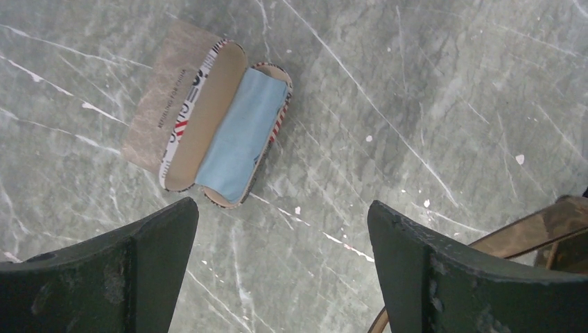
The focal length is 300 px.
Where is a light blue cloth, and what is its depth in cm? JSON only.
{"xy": [239, 139], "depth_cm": 32.6}
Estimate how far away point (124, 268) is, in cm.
8.5
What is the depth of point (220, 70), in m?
0.28
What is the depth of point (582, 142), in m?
0.31
